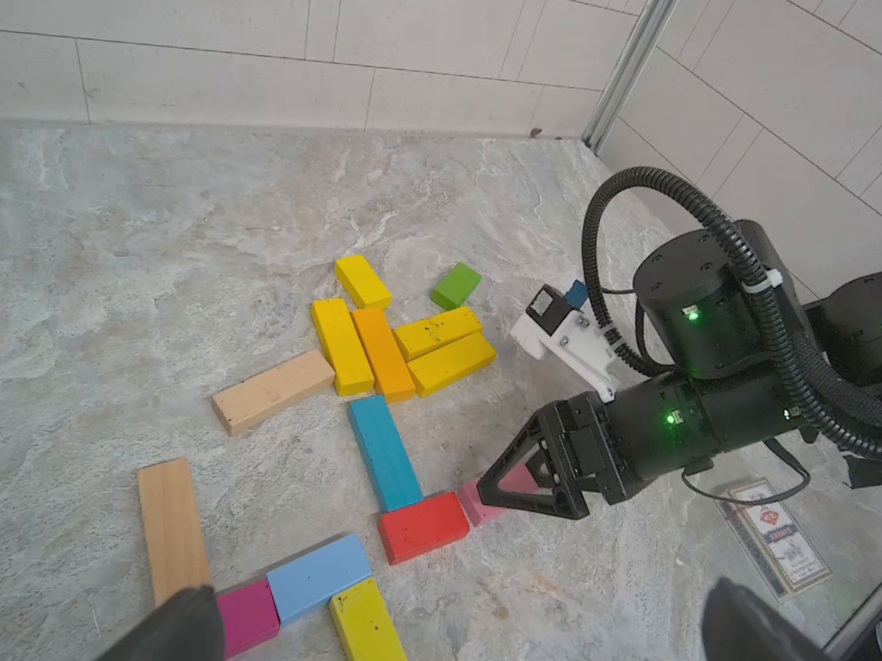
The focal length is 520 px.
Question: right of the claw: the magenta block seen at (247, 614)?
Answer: No.

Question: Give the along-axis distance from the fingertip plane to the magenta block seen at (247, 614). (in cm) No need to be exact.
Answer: 13

